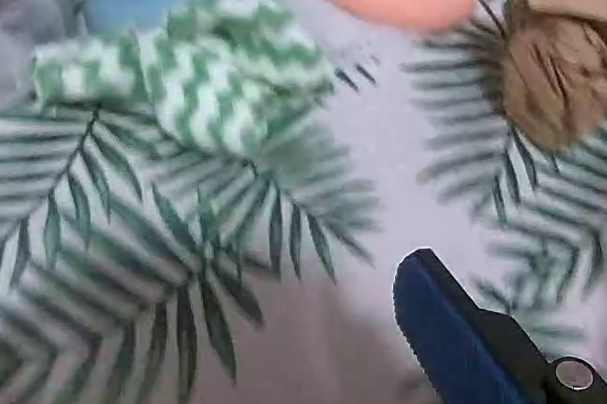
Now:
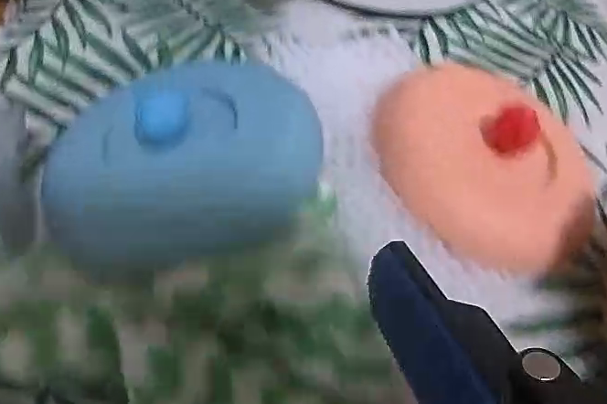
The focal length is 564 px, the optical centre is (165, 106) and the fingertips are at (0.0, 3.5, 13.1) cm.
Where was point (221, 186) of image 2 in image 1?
out of view
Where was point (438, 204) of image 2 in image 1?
out of view
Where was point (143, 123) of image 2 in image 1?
out of view
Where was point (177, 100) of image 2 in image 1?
out of view
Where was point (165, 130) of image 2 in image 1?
out of view
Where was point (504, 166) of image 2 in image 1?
out of view
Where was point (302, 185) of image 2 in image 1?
out of view
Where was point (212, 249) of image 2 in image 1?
[191, 3]
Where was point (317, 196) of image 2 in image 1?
out of view
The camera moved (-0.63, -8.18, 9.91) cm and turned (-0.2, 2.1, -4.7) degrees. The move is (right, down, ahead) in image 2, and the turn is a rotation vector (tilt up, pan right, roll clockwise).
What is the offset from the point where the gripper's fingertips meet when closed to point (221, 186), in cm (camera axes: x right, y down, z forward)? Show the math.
Same point in image 1: out of view, so can't triangulate
Depth by eye ≈ 15.9 cm
Right of the camera = (x − centre x) × depth / focal length = (221 − 165) × 15.9 / 564 = 1.6 cm
Down from the camera = (y − centre y) × depth / focal length = (186 − 106) × 15.9 / 564 = 2.3 cm
From the fingertips = (right, down, depth) − fingertips = (1.6, 2.3, 15.9) − (0.0, 3.5, 13.1) = (1.6, -1.2, 2.8) cm
Between the fingers? no
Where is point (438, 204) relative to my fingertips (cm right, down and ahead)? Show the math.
Same point in image 1: out of view, so can't triangulate
Depth by eye ≈ 16.2 cm
Right of the camera ≈ 8.7 cm
Down from the camera ≈ 3.1 cm
From the fingertips = (right, down, depth) − fingertips = (8.7, 3.1, 16.2) − (0.0, 3.5, 13.1) = (8.7, -0.4, 3.1) cm
Between the fingers? no
